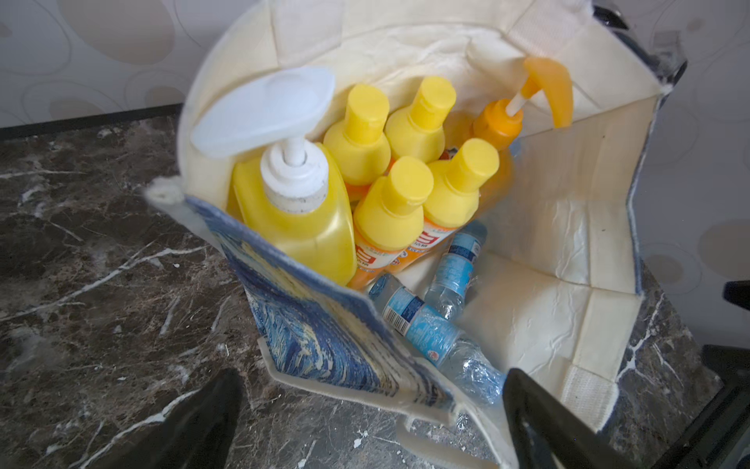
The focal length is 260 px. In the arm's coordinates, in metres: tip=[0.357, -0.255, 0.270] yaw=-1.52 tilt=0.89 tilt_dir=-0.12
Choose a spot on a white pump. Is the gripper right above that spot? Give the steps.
White pump: pixel (272, 110)
Going straight down, the gripper lands at: (342, 368)
Offset right in the picture ≈ -0.043 m
Offset up in the picture ≈ 0.085 m
Picture right, in the arm's axes = (cos(yaw), sin(yaw)) = (cos(-1.52), sin(-1.52)) = (0.051, -0.999)
Picture up, in the arm's axes = (-sin(yaw), cos(yaw)) = (0.999, 0.051)
Move = offset right × picture right + offset up × picture up = -0.043 × (0.051, -0.999) + 0.085 × (0.999, 0.051) = (0.083, 0.047) m
Target = tip + move = (0.357, -0.255) + (0.083, 0.047) = (0.440, -0.208) m
Length of the move = √(0.083² + 0.047²) = 0.095 m
Lined up (within 0.02 m)? 0.095 ≥ 0.02, so no
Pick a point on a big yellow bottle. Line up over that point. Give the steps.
Big yellow bottle: pixel (389, 215)
Going straight down, the gripper lands at: (342, 368)
Offset right in the picture ≈ 0.021 m
Offset up in the picture ≈ 0.088 m
Picture right, in the arm's axes = (cos(yaw), sin(yaw)) = (cos(-1.52), sin(-1.52)) = (0.051, -0.999)
Picture up, in the arm's axes = (-sin(yaw), cos(yaw)) = (0.999, 0.051)
Move = offset right × picture right + offset up × picture up = 0.021 × (0.051, -0.999) + 0.088 × (0.999, 0.051) = (0.089, -0.016) m
Target = tip + move = (0.357, -0.255) + (0.089, -0.016) = (0.446, -0.271) m
Length of the move = √(0.089² + (-0.016)²) = 0.090 m
Already lined up (within 0.02 m)? 0.090 ≥ 0.02, so no
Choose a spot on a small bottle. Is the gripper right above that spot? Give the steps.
Small bottle: pixel (446, 292)
Going straight down, the gripper lands at: (342, 368)
Offset right in the picture ≈ 0.145 m
Offset up in the picture ≈ 0.078 m
Picture right, in the arm's axes = (cos(yaw), sin(yaw)) = (cos(-1.52), sin(-1.52)) = (0.051, -0.999)
Picture up, in the arm's axes = (-sin(yaw), cos(yaw)) = (0.999, 0.051)
Move = offset right × picture right + offset up × picture up = 0.145 × (0.051, -0.999) + 0.078 × (0.999, 0.051) = (0.085, -0.141) m
Target = tip + move = (0.357, -0.255) + (0.085, -0.141) = (0.442, -0.396) m
Length of the move = √(0.085² + (-0.141)²) = 0.165 m
Lined up (within 0.02 m)? 0.165 ≥ 0.02, so no
